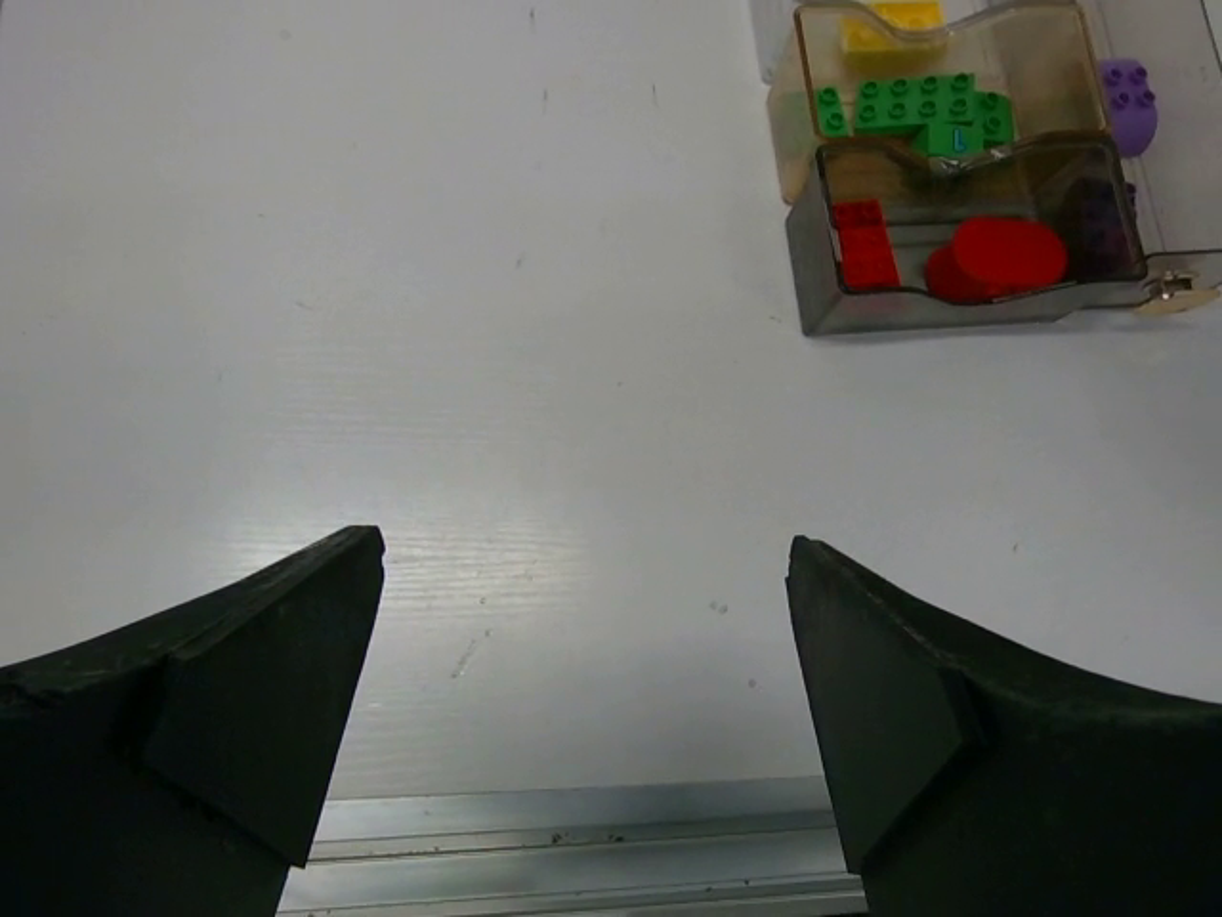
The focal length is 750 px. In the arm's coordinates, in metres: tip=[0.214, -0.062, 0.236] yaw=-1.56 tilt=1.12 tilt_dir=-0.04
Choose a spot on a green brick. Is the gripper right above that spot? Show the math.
Green brick: pixel (957, 142)
Where the gripper would land: (555, 608)
Offset right in the image ≈ 0.213 m
Offset up in the image ≈ 0.250 m
Image right, in the arm's axes = (cos(yaw), sin(yaw)) = (cos(-1.56), sin(-1.56)) = (0.011, -1.000)
Image up, in the arm's axes = (-sin(yaw), cos(yaw)) = (1.000, 0.011)
Move = offset right × image right + offset up × image up = 0.213 × (0.011, -1.000) + 0.250 × (1.000, 0.011) = (0.252, -0.210) m
New position = tip + move = (0.214, -0.062) + (0.252, -0.210) = (0.466, -0.272) m
Length of the move = √(0.252² + (-0.210)²) = 0.328 m
Lined up (within 0.02 m)? 0.328 ≥ 0.02, so no
